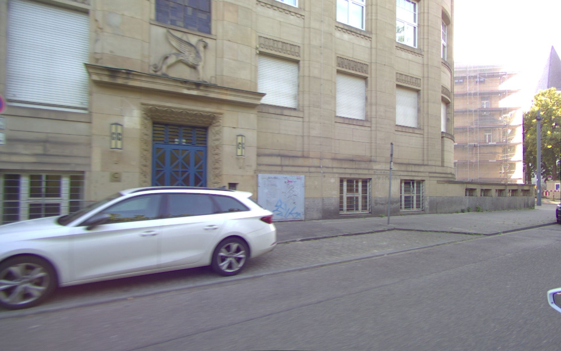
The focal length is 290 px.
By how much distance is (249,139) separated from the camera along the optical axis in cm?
943

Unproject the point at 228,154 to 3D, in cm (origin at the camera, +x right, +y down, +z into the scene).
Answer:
(-171, -69, 908)

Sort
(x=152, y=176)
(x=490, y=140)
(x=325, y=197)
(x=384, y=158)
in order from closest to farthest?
(x=152, y=176) → (x=325, y=197) → (x=384, y=158) → (x=490, y=140)

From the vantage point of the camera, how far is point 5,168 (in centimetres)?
686

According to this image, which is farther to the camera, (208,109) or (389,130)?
(389,130)

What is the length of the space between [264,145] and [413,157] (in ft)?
25.7

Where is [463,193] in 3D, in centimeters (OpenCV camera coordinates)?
(966, 79, 1533)

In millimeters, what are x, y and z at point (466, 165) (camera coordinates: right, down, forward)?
(22071, -1418, 34607)

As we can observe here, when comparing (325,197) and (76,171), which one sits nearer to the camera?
(76,171)

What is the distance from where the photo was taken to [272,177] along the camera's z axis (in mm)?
9890

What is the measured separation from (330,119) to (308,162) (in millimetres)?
1963

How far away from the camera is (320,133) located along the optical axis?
35.8 ft

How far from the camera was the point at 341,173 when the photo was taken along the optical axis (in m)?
11.3

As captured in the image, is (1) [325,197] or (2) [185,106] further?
(1) [325,197]

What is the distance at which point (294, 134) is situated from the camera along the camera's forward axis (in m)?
10.6

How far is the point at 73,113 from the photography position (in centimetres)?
744

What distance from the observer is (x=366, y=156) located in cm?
1222

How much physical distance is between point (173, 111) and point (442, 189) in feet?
41.7

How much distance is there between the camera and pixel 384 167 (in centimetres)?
1246

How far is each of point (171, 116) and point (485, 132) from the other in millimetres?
39120

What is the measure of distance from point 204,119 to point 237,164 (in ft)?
5.60

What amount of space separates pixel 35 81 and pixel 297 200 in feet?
26.6

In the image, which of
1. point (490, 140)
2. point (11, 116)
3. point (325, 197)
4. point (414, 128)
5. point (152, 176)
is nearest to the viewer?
point (11, 116)
